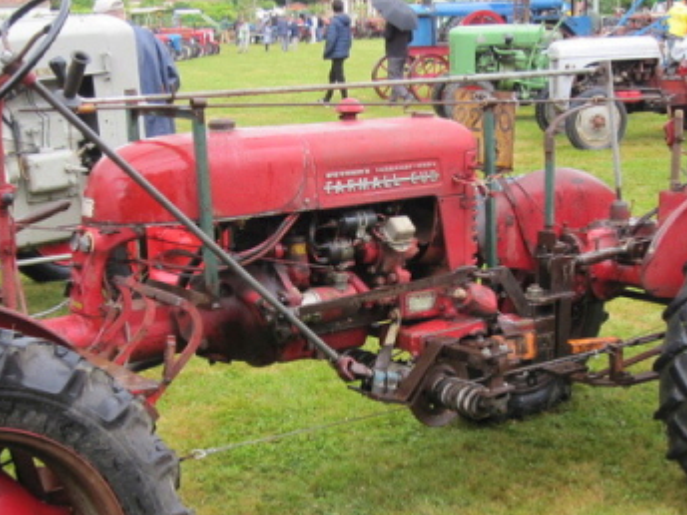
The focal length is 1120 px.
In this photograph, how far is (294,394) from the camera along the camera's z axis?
17.4 ft

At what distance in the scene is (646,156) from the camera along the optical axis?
1225 cm

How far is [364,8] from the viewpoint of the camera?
7781 centimetres

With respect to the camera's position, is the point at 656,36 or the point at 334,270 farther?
the point at 656,36

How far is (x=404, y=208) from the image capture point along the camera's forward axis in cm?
392

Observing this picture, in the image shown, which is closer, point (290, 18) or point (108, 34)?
point (108, 34)

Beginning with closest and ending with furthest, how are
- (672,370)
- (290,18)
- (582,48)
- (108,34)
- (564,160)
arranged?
(672,370), (108,34), (564,160), (582,48), (290,18)

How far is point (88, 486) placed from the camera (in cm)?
244

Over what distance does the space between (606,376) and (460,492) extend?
681 millimetres

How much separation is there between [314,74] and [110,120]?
1937cm

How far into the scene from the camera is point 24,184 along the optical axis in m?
6.52

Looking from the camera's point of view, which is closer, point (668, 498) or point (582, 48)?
point (668, 498)

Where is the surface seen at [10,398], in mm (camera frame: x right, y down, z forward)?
(-680, 289, 2299)

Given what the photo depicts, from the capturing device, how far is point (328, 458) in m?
4.44

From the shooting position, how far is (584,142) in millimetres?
12685

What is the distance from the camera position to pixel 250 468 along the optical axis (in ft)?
14.4

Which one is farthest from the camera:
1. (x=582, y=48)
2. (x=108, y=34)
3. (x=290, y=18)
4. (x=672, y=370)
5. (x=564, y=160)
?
(x=290, y=18)

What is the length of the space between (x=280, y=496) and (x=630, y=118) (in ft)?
45.1

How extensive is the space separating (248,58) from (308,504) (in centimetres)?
3267

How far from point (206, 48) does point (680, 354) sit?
37.7 m

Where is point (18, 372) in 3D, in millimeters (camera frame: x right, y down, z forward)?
(-670, 238, 2324)

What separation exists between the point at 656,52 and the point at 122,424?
12.8 m

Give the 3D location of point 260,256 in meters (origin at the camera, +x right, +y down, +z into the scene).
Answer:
(-0.26, 0.00, 3.54)
